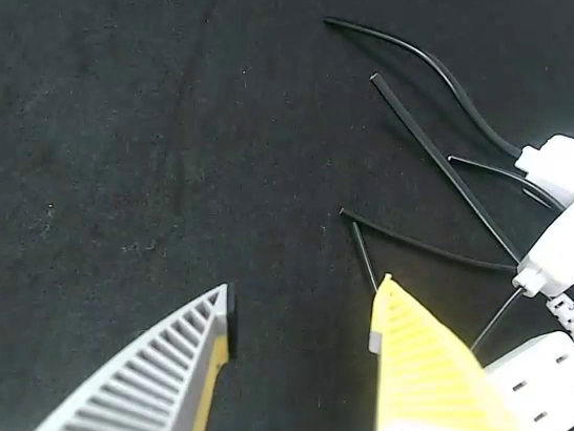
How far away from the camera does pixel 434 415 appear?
8.4cm

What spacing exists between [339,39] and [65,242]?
0.17 meters

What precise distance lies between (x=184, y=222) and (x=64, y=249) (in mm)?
51

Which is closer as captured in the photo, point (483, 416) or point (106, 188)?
point (483, 416)

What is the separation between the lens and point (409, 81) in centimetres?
25.5

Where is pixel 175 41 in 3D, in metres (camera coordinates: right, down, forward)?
(-0.058, -0.090, 0.247)

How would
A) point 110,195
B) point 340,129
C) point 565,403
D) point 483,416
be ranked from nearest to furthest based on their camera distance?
1. point 483,416
2. point 565,403
3. point 110,195
4. point 340,129

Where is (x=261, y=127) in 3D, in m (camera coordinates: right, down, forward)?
(-0.013, -0.043, 0.233)

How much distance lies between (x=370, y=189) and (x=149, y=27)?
0.14m

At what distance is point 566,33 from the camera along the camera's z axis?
11.15 inches

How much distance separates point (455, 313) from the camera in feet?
0.68

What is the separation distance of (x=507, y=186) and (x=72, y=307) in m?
0.20

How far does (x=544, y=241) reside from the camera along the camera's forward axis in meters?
0.19

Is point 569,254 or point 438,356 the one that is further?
point 569,254

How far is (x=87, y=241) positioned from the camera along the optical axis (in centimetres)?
20.0

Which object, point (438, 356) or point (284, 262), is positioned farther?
point (284, 262)

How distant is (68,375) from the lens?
17.9cm

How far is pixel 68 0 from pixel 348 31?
0.492 ft

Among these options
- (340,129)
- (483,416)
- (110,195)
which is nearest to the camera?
(483,416)

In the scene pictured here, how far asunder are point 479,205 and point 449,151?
0.03m

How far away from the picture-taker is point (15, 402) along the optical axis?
17.3 cm

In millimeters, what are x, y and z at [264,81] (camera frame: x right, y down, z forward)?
(-12, -68, 244)

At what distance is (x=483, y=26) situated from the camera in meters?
0.28
